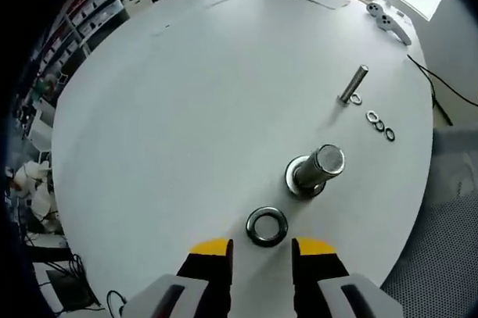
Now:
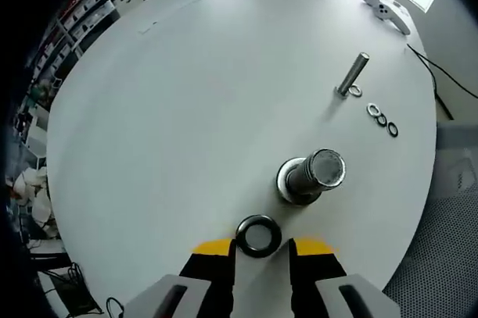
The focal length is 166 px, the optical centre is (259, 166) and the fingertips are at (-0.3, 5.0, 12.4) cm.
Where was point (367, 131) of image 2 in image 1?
[366, 136]
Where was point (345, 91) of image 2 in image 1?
[346, 99]
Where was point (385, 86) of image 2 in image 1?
[384, 94]
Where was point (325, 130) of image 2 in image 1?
[327, 133]
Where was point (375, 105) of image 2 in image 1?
[373, 112]
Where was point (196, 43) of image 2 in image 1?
[208, 49]
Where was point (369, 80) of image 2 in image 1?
[369, 89]
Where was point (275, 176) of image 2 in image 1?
[284, 173]
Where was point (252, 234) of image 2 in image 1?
[261, 225]
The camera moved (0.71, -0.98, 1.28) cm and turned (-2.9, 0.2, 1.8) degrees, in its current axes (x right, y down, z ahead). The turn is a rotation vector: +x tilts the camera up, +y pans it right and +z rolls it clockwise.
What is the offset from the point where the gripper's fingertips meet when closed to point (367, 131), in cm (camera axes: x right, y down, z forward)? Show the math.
Match in image 1: (366, 136)
Lens distortion: too large to triangulate
Estimated depth ~ 14.3 cm
Right of the camera ~ 11.1 cm
Down from the camera ~ -3.6 cm
Offset = (right, down, depth) - fingertips = (11.1, -3.6, 14.3) - (-0.3, 5.0, 12.4) = (11.4, -8.6, 1.9) cm
Between the fingers? no
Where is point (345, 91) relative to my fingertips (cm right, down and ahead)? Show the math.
Match in image 1: (346, 99)
Lens distortion: too large to triangulate
Estimated depth ~ 14.0 cm
Right of the camera ~ 8.7 cm
Down from the camera ~ -7.7 cm
Offset = (right, down, depth) - fingertips = (8.7, -7.7, 14.0) - (-0.3, 5.0, 12.4) = (9.0, -12.7, 1.6) cm
Between the fingers? no
